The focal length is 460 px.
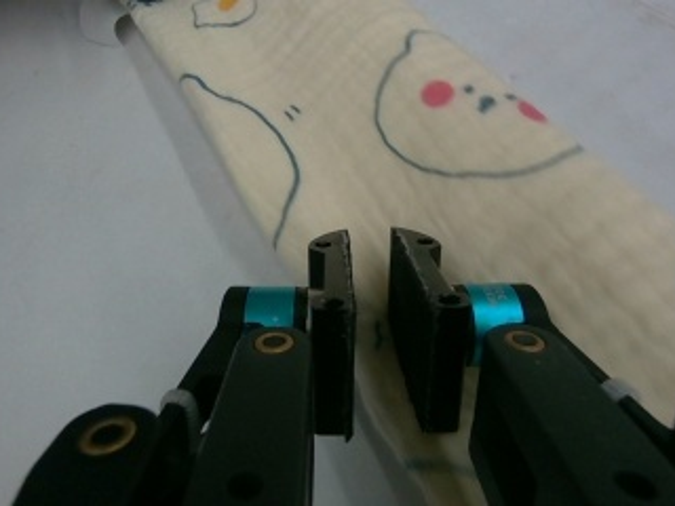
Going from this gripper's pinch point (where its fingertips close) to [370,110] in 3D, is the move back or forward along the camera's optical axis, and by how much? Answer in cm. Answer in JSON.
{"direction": "forward", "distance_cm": 2.6}

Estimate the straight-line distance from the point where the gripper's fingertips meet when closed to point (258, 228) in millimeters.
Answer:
35

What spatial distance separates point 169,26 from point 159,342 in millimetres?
133

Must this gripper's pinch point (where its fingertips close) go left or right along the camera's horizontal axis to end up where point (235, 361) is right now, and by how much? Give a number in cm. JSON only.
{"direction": "left", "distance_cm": 1.9}

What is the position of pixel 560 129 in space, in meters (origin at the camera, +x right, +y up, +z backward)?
(0.060, 0.034, -0.126)

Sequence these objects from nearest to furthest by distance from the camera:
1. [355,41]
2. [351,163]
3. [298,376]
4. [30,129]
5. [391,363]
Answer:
1. [298,376]
2. [391,363]
3. [351,163]
4. [355,41]
5. [30,129]

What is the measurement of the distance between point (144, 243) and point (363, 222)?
0.075 m

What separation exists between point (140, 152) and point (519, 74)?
0.427ft

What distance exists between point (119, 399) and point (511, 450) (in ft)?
0.345

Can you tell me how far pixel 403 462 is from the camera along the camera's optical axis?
9.0 centimetres

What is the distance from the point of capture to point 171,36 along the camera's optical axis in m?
0.183

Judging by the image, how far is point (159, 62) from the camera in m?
0.184

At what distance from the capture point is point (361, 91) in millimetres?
144

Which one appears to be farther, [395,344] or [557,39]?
[557,39]

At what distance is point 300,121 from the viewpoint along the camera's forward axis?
0.489 ft

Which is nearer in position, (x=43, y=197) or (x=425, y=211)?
(x=425, y=211)

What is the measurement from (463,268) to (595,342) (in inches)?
1.13

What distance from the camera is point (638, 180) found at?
0.381 ft

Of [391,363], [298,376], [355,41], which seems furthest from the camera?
[355,41]

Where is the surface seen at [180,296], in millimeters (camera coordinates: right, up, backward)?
(-46, -13, -134)

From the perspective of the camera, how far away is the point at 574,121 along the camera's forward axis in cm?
12.7

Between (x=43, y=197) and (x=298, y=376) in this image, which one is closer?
(x=298, y=376)

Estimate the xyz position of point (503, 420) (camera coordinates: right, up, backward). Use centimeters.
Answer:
(2.3, -2.3, -6.3)

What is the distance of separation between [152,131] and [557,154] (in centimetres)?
13.6

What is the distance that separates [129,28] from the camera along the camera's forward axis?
201mm

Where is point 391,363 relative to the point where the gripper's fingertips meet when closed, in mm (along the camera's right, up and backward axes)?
(6, -16, 18)

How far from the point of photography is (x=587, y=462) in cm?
4.8
